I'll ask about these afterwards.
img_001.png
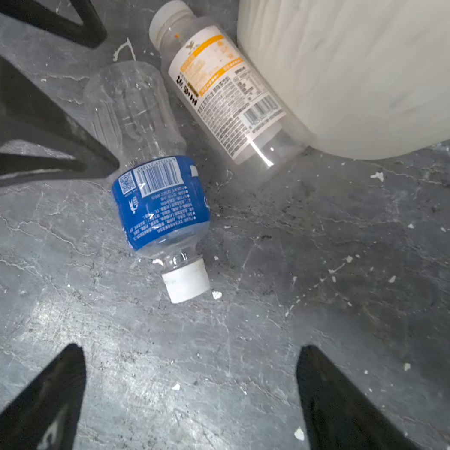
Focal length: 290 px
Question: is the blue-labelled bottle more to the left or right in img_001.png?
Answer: Left

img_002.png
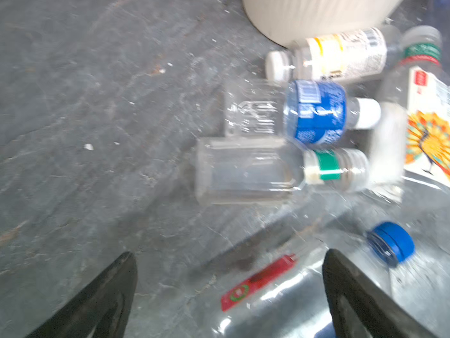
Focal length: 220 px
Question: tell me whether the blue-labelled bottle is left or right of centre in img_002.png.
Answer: Right

